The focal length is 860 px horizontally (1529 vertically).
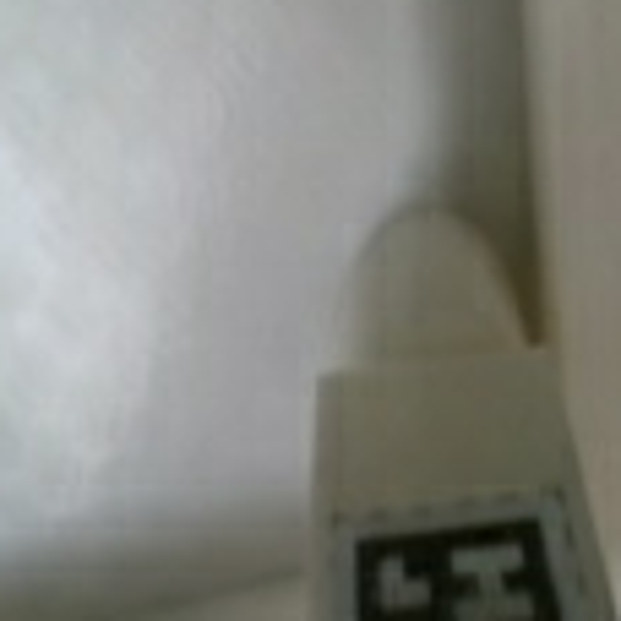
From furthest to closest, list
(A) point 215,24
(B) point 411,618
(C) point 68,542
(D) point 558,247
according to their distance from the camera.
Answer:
1. (C) point 68,542
2. (A) point 215,24
3. (D) point 558,247
4. (B) point 411,618

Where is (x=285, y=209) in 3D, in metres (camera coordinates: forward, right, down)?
(0.138, -0.004, -0.009)

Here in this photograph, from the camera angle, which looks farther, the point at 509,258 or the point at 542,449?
the point at 509,258

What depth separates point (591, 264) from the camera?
0.361 ft

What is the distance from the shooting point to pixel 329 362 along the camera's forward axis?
0.471 feet

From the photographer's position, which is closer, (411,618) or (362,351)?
(411,618)

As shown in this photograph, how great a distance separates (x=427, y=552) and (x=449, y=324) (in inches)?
1.22

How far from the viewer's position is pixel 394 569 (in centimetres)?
9.0

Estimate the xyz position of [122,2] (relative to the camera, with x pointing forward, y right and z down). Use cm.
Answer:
(13.3, -2.8, -2.6)

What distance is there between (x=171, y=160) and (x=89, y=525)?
41 mm

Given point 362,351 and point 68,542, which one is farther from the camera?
point 68,542

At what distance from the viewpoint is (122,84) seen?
0.446 feet

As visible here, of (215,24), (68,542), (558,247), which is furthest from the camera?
(68,542)

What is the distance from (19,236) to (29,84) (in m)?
0.014

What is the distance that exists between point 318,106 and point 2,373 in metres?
0.059

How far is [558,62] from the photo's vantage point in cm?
10.5

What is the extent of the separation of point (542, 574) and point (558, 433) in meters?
0.016

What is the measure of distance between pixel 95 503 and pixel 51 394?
0.51 inches

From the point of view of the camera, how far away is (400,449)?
10.2cm

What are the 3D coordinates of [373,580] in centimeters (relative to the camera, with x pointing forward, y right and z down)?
(9.0, 0.7, 1.6)

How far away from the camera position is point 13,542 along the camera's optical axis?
0.508 ft

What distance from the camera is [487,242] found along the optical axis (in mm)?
135

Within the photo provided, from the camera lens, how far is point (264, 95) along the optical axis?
0.135 meters
